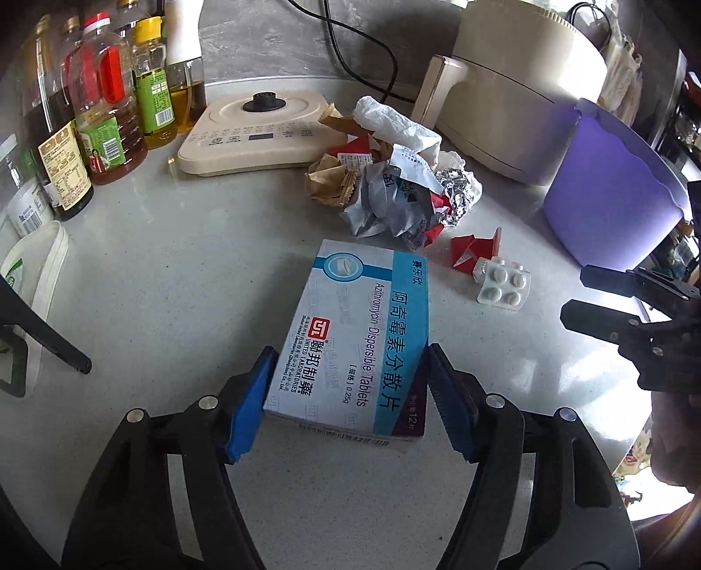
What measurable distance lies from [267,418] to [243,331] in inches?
1.98

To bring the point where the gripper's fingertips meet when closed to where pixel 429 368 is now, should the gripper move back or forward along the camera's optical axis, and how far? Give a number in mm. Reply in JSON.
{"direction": "back", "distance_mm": 22}

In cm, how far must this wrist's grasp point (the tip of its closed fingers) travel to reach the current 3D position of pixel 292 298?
5.0

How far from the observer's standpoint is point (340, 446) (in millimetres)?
112

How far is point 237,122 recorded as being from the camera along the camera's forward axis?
248mm

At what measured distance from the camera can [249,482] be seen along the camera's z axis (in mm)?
94

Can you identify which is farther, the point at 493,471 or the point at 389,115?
the point at 389,115

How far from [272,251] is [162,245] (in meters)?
0.089

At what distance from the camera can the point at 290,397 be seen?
0.095 m

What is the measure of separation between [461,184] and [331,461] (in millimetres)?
212

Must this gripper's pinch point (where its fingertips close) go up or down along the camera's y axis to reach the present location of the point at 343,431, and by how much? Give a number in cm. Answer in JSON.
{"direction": "down", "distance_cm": 2.2}

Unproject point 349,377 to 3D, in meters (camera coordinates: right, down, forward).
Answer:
(0.000, 0.039, 0.104)

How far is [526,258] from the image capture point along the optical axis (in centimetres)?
21.5

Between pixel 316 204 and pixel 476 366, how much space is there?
0.548 ft

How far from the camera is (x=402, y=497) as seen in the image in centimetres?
9.8

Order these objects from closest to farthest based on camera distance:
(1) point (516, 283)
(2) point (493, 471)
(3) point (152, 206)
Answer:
(2) point (493, 471)
(1) point (516, 283)
(3) point (152, 206)

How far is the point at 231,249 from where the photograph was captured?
17.2 cm

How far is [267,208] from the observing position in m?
0.201

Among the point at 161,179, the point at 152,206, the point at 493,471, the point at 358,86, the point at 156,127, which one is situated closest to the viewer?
the point at 493,471

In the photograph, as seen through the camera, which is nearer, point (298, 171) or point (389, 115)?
point (389, 115)

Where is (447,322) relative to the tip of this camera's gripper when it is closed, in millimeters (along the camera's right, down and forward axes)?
(62, -8, 31)

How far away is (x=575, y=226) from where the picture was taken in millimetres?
214

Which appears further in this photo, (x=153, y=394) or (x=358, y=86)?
(x=358, y=86)

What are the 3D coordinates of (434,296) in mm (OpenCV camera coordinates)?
(56, 10, 173)

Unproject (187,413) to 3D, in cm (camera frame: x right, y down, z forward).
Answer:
(-5.1, 4.1, 6.6)

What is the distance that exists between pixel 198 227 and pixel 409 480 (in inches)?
8.46

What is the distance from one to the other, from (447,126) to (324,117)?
216mm
